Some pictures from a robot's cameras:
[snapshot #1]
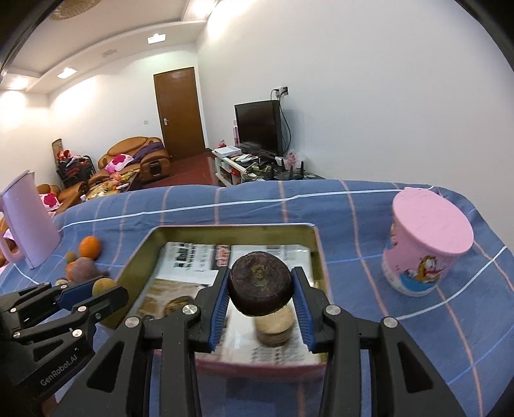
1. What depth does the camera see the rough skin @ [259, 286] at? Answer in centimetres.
10.4 cm
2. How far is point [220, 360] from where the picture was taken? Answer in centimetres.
13.3 cm
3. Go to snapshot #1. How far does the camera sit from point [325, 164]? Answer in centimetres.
123.4 cm
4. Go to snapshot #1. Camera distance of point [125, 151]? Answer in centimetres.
288.7 cm
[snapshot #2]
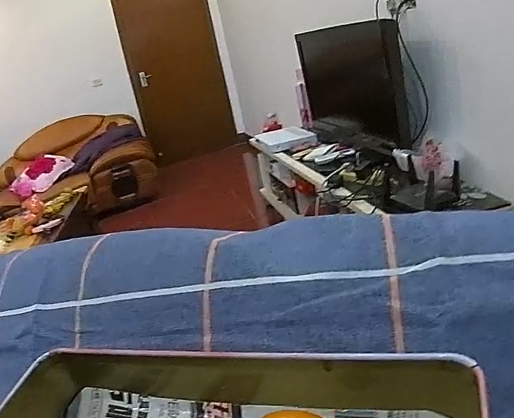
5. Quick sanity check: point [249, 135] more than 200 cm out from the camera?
yes
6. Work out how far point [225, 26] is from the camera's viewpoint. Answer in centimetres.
402.6 cm
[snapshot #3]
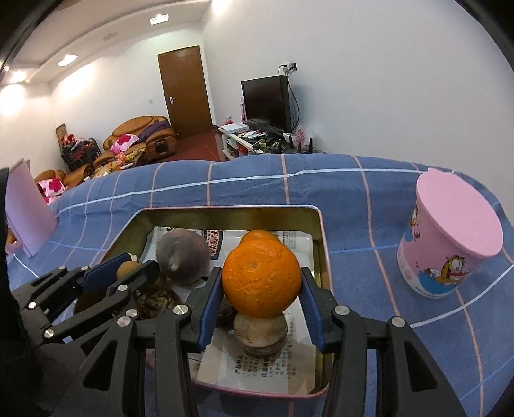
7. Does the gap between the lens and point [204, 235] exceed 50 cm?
no
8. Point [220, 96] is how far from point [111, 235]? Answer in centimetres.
357.1 cm
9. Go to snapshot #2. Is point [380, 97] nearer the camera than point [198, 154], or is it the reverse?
point [380, 97]
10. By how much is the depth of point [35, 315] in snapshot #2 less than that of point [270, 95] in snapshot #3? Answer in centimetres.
106.3 cm
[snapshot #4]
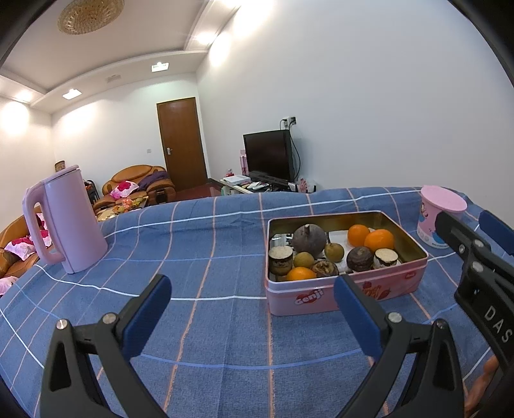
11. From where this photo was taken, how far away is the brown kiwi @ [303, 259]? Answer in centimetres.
24.9 cm
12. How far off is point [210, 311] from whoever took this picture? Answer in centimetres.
20.8 cm
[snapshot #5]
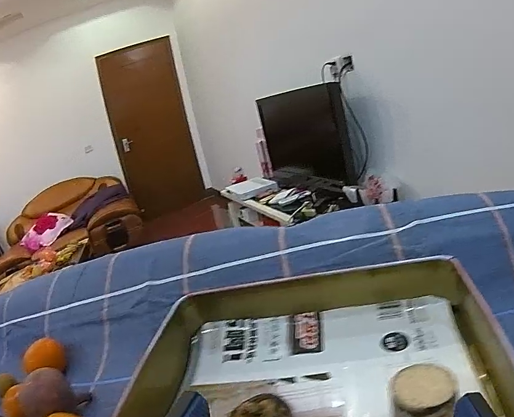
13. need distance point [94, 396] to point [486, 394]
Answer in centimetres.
28.4 cm
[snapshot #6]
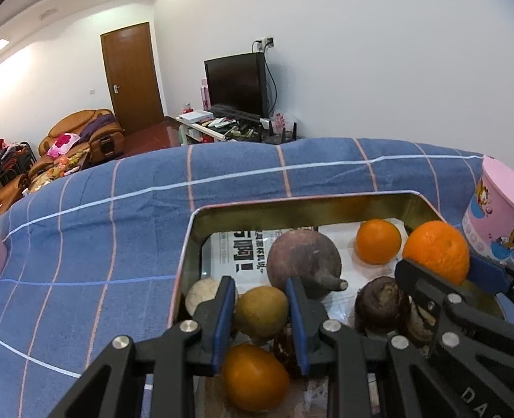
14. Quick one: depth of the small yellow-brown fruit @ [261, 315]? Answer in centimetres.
9.5 cm
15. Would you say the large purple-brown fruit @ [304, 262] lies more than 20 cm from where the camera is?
no
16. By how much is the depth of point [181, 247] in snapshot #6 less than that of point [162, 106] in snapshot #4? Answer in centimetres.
327.5 cm
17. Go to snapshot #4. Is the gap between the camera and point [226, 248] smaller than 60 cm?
yes
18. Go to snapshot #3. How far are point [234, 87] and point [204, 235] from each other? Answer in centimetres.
277.9 cm
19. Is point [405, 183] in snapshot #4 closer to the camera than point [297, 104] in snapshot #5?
yes
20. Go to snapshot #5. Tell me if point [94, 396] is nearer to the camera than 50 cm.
yes
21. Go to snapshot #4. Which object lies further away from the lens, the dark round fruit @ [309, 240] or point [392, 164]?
point [392, 164]
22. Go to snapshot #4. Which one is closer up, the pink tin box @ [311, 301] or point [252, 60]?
the pink tin box @ [311, 301]
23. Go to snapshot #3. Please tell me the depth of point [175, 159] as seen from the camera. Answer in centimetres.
283.8 cm
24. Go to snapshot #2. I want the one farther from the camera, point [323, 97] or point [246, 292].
point [323, 97]
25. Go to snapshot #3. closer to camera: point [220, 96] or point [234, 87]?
point [234, 87]
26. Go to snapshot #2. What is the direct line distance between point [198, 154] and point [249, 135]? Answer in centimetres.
56.6 cm
